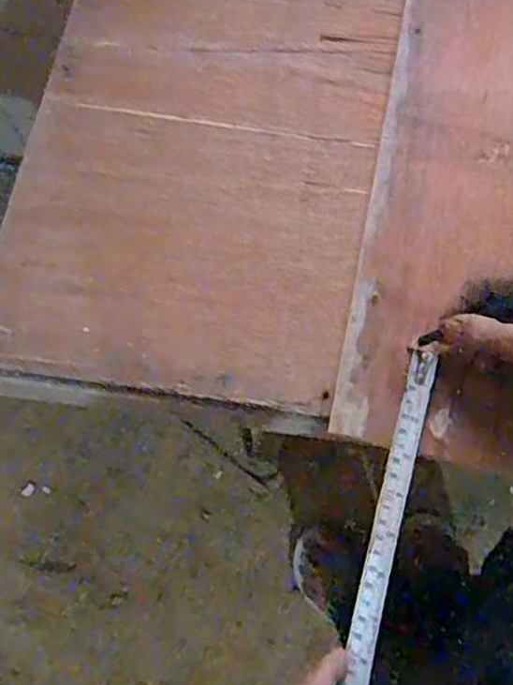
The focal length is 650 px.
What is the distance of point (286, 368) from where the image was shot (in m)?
0.486

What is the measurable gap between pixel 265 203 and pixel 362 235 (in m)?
0.083

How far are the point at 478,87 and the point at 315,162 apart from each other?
161 mm

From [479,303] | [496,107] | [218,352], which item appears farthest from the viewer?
[496,107]

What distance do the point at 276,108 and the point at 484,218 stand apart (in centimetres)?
19.6

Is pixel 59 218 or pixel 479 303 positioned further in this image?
pixel 59 218

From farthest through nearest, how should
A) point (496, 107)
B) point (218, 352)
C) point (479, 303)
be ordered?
point (496, 107) → point (218, 352) → point (479, 303)

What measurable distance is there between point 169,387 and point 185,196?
155 millimetres

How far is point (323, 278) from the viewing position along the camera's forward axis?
504mm

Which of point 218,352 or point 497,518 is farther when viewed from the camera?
point 218,352

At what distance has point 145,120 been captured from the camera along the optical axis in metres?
0.543

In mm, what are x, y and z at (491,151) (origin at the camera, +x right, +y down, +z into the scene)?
(195, -158, 525)

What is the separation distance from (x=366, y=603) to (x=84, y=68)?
477mm

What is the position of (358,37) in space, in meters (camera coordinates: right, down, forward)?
(0.093, -0.278, 0.567)

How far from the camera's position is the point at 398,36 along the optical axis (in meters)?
0.564

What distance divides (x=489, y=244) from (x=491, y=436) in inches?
5.77

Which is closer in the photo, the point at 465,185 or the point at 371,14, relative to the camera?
the point at 465,185

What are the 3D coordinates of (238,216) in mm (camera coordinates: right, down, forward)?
(-15, -102, 518)

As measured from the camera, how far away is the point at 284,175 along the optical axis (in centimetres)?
52.8

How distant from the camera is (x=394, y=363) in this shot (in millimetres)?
475

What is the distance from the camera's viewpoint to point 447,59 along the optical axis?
21.71 inches

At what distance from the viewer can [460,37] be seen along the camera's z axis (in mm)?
561

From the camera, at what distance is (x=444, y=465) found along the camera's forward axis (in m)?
0.456
